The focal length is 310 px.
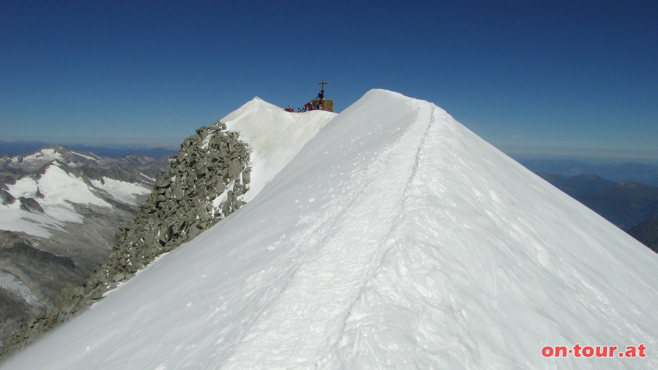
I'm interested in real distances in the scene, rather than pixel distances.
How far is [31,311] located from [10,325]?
6.24 metres

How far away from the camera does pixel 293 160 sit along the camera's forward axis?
26062mm

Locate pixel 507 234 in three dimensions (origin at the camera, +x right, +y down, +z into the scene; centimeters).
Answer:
(472, 132, 824)

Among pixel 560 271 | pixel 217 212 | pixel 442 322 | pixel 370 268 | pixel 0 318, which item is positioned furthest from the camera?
pixel 0 318

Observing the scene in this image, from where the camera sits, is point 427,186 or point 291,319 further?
point 427,186

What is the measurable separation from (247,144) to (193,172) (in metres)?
5.76

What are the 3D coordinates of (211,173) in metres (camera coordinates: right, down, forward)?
(-10.73, -1.08, 28.45)

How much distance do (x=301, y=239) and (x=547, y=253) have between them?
676 cm

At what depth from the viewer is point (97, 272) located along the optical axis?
92.1ft

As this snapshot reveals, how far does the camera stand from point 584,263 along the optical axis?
31.5ft

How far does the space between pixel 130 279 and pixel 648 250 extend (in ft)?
104

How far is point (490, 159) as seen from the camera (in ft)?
50.6

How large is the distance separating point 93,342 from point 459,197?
12.7 m

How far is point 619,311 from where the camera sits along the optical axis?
308 inches

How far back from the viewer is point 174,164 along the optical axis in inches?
1266

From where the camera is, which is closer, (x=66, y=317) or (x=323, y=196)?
(x=323, y=196)

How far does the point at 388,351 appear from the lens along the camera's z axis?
14.0ft

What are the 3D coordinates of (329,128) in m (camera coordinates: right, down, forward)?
(0.02, -5.12, 28.25)

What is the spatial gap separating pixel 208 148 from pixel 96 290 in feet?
49.5

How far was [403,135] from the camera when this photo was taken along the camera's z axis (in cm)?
1402

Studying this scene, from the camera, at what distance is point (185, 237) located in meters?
23.8

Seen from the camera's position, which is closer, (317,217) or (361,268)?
(361,268)

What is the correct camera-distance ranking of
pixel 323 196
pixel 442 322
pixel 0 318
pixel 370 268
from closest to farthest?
pixel 442 322, pixel 370 268, pixel 323 196, pixel 0 318
